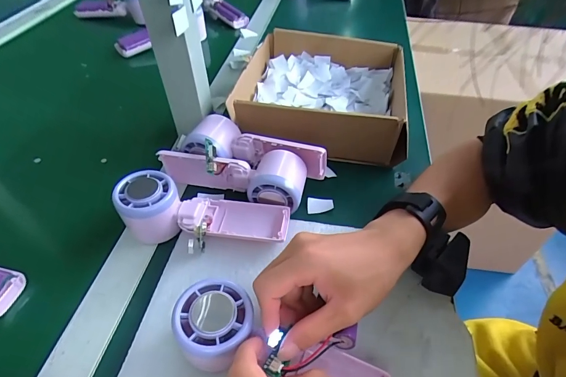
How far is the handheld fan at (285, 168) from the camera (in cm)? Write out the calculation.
Opposite edges: (232, 154), (326, 154)
Real size ≈ 10.6 cm
Size in pixels = 326 - 232 = 94 px
Focal length ≈ 350 px
Distance = focal length * real size / size in pixels = 350 * 10.6 / 94 = 39.5 cm
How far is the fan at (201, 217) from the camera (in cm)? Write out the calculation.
Opposite edges: (111, 192), (284, 240)
Real size ≈ 17.8 cm
Size in pixels = sqrt((284 - 111)^2 + (240 - 192)^2) = 180 px
Distance = focal length * real size / size in pixels = 350 * 17.8 / 180 = 34.6 cm
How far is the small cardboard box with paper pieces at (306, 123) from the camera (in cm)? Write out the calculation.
Opposite edges: (226, 99), (407, 124)
Real size ≈ 26.5 cm
Size in pixels = sqrt((407 - 226)^2 + (124 - 99)^2) = 183 px
Distance = focal length * real size / size in pixels = 350 * 26.5 / 183 = 50.7 cm
